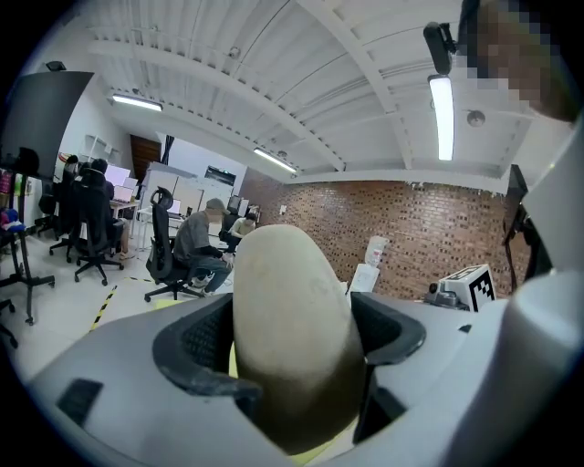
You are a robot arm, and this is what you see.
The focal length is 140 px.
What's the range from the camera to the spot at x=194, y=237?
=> Seen from the camera, the spot at x=194, y=237 lies at a depth of 114.2 cm.
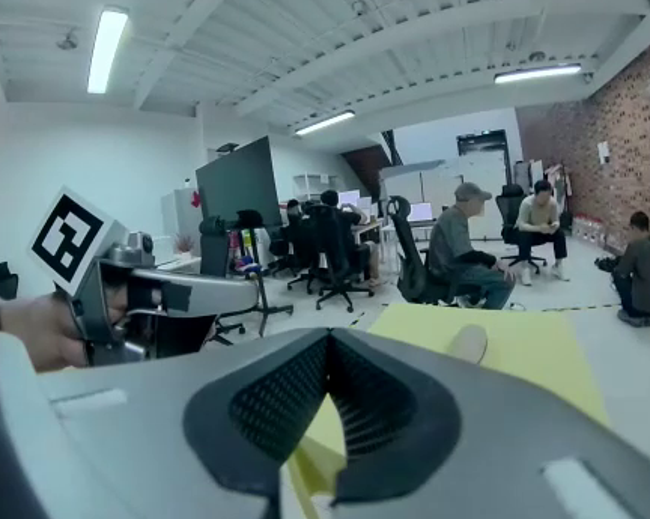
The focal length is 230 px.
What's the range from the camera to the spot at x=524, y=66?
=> Seen from the camera, the spot at x=524, y=66 lies at a depth of 186.6 cm.
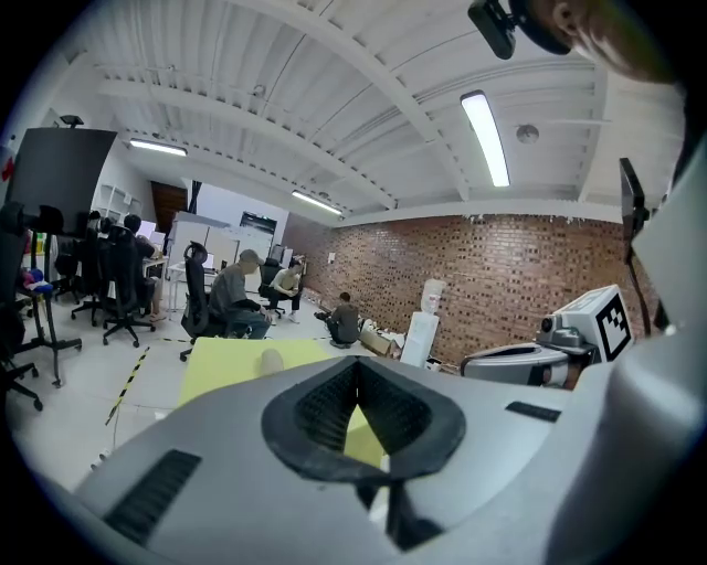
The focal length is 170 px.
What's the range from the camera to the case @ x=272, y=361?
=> Seen from the camera, the case @ x=272, y=361 lies at a depth of 53.4 cm.
